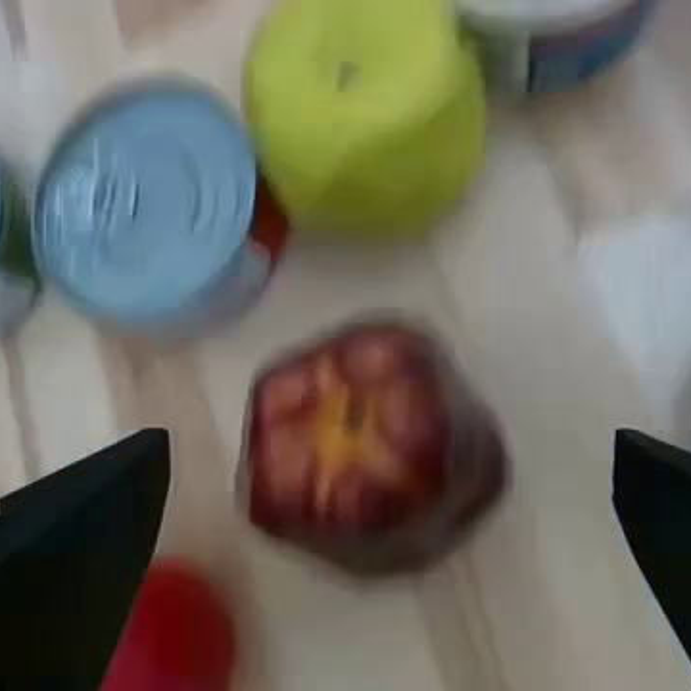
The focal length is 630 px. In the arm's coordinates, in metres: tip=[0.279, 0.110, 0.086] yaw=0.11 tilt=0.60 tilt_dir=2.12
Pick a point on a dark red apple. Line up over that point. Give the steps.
Dark red apple: pixel (365, 446)
Where the gripper would land: (414, 455)
Gap right in the picture ≈ -0.010 m
Gap up in the picture ≈ 0.002 m
Picture right, in the arm's axes = (cos(yaw), sin(yaw)) = (cos(0.11), sin(0.11)) = (0.994, 0.110)
Picture up, in the arm's axes = (-sin(yaw), cos(yaw)) = (-0.110, 0.994)
Move = gap right × picture right + gap up × picture up = -0.010 × (0.994, 0.110) + 0.002 × (-0.110, 0.994) = (-0.010, 0.001) m
Goal = tip + move = (0.279, 0.110) + (-0.010, 0.001) = (0.269, 0.111) m
Length of the move = √((-0.010)² + 0.001²) = 0.010 m
Lined up before the move (within 0.02 m)? 0.010 < 0.02, so yes
